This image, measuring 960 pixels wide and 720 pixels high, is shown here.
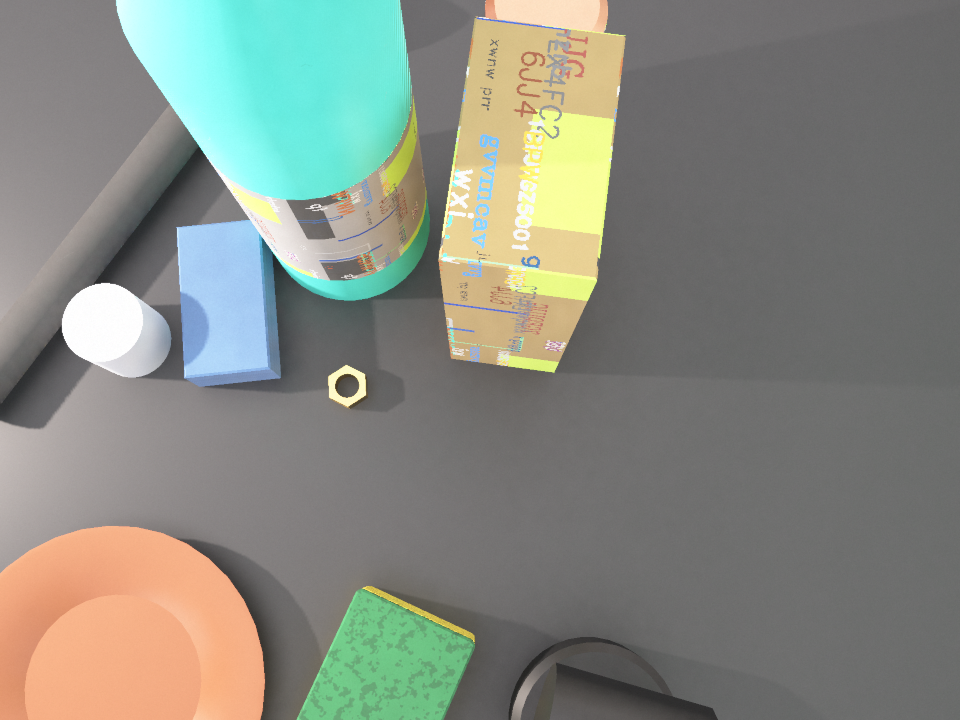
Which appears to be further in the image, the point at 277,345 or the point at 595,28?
the point at 277,345

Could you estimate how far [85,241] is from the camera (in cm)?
49.9

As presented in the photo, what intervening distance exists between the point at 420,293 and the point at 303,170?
186 millimetres

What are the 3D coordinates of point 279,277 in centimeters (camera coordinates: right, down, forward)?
(-11.0, -4.5, 52.2)

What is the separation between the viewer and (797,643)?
19.17 inches

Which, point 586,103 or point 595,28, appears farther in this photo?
point 595,28

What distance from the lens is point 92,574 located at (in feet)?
1.58

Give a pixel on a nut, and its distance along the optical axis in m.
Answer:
[341, 376], 0.504 m

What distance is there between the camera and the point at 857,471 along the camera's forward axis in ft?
1.65

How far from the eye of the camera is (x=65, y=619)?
483mm

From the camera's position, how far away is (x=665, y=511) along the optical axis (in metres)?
0.50

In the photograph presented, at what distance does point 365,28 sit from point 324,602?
30.4 cm

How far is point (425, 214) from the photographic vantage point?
1.618ft

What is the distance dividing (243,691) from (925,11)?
530 mm

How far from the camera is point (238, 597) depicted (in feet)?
1.56

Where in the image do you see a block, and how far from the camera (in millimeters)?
(227, 304), 489 millimeters

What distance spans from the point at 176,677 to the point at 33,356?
18.2 centimetres

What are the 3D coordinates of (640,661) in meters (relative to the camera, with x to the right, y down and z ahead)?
(0.076, 0.143, 0.453)

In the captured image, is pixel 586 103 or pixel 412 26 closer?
pixel 586 103
